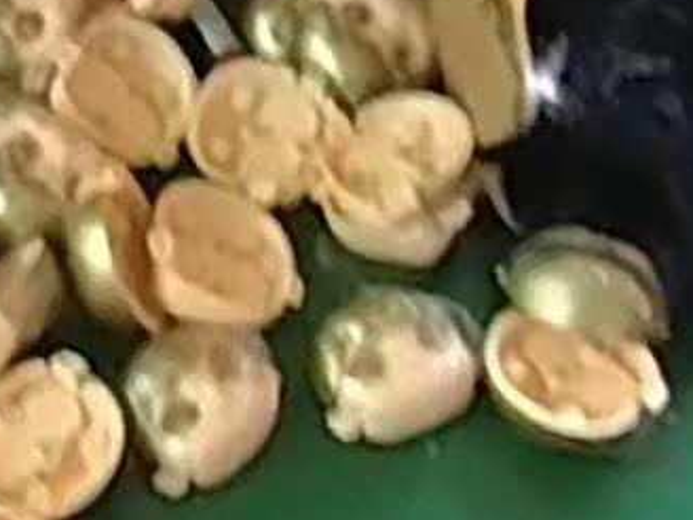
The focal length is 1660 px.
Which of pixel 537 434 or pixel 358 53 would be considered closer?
pixel 537 434

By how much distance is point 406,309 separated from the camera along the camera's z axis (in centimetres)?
51.3

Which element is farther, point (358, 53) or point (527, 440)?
point (358, 53)

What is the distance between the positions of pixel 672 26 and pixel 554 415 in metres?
0.132

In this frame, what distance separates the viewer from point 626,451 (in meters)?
0.502

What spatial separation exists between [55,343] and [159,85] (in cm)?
11.0

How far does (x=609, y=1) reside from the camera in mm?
540

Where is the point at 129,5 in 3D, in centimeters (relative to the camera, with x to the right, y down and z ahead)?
(-7.3, -8.6, 55.3)

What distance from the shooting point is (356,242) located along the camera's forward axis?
21.00 inches

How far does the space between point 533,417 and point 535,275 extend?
0.157 feet

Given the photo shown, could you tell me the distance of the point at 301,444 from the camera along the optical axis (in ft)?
1.651

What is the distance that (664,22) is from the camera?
53.7 cm

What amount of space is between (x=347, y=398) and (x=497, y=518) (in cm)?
5.6

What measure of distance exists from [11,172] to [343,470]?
13.8 centimetres

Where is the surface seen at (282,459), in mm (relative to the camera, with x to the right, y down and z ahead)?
(-19, 60, 501)

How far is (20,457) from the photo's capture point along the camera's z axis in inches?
18.78

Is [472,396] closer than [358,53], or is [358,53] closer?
[472,396]

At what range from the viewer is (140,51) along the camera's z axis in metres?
0.555

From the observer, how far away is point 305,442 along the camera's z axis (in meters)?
0.503

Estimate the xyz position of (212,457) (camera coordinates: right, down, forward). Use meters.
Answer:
(-0.039, 0.058, 0.483)

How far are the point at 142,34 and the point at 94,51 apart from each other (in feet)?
0.064
